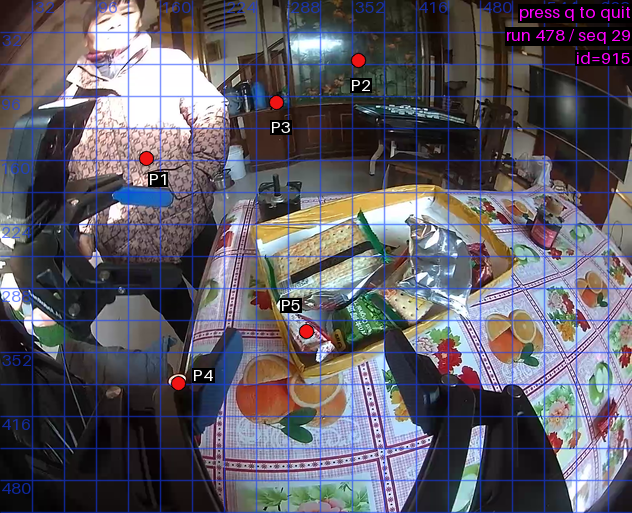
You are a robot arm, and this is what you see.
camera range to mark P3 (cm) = 228.0
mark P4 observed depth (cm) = 7.0
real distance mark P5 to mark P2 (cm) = 321.3
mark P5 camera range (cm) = 19.4
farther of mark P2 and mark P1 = mark P2
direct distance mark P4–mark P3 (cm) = 293.6
